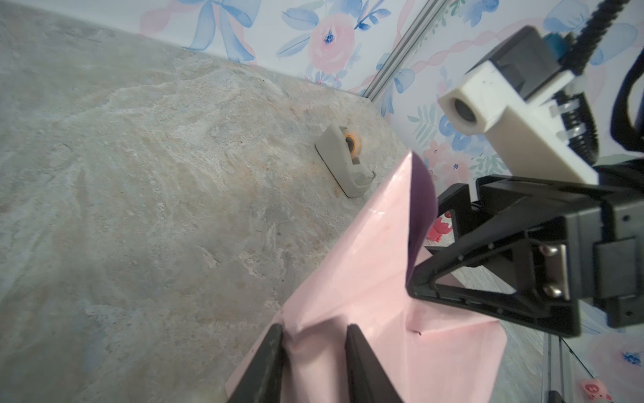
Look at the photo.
I need to move sideways to line up with the grey tape dispenser, and the move is 42 mm right.
The remaining forward travel before the fingers are even with the grey tape dispenser is 294 mm.
